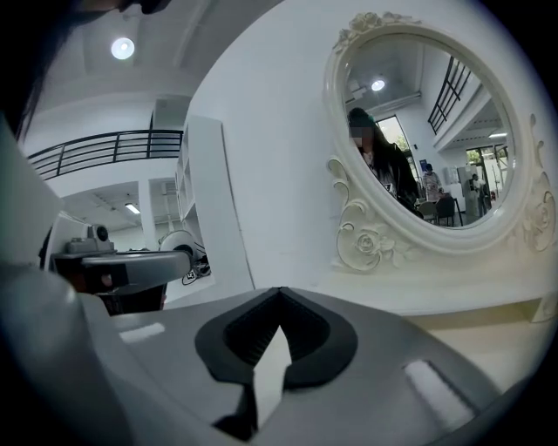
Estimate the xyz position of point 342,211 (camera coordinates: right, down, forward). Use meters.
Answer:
(0.160, -0.029, 0.316)

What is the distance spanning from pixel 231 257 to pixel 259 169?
542 mm

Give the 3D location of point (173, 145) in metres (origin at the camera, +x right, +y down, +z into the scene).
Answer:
(-2.437, -1.773, 2.279)

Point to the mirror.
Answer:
(426, 157)

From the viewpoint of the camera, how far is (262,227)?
0.67 m

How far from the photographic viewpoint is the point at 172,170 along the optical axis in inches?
84.65

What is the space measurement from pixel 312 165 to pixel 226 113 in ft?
2.82

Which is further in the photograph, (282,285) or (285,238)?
(282,285)

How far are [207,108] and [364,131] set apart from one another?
159.4 cm

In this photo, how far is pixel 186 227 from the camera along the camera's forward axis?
1163 millimetres

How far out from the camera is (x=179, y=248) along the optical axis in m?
0.76

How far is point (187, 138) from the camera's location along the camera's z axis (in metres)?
0.77

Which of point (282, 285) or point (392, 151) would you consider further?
point (282, 285)

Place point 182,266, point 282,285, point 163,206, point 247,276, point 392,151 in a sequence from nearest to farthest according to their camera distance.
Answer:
point 182,266, point 392,151, point 282,285, point 247,276, point 163,206

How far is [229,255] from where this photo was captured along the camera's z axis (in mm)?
764

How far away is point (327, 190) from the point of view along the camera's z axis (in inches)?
15.38

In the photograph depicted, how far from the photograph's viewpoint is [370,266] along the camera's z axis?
28.1cm

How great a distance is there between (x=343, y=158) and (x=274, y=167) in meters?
0.32
